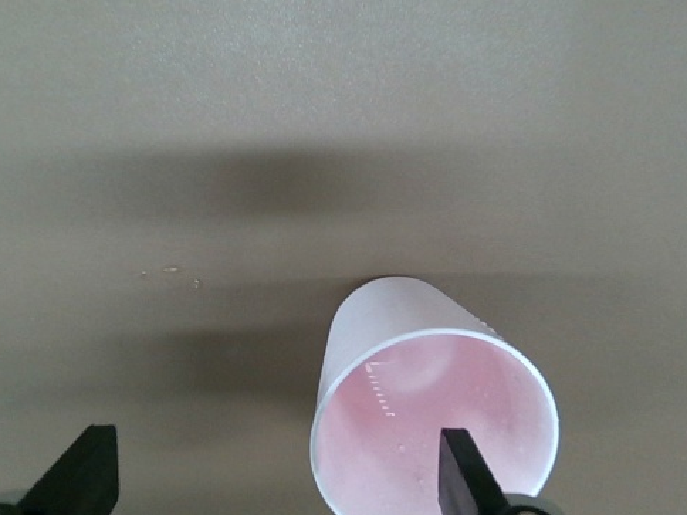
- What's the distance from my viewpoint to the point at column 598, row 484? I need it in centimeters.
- About 27.7 cm.
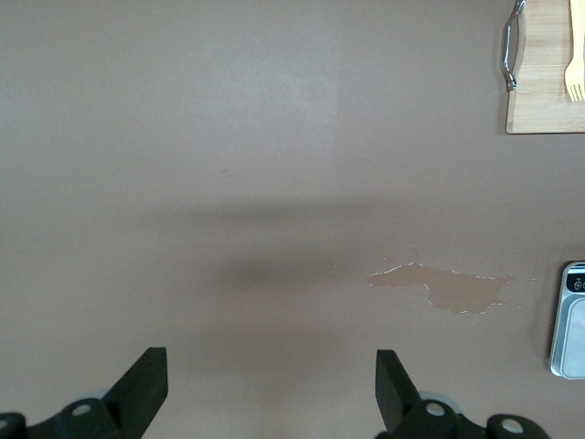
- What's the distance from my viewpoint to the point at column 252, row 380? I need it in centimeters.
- About 59.5 cm.
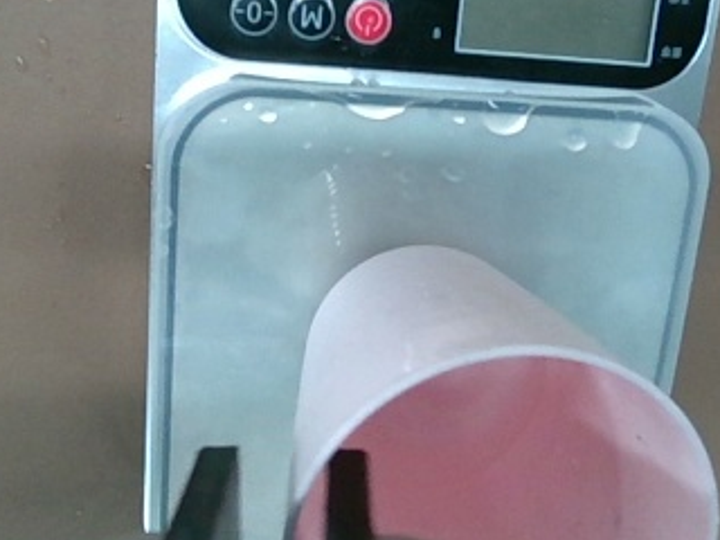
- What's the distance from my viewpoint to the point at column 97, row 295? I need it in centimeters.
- About 25.6 cm.
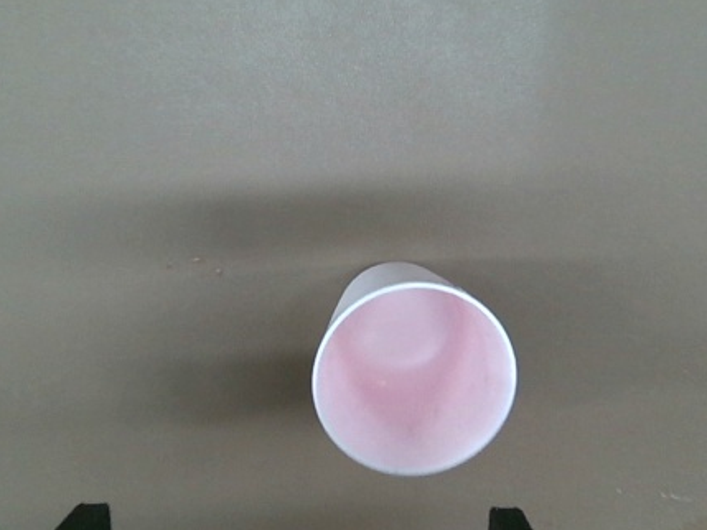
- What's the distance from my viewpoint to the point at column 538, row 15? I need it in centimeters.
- About 28.5 cm.
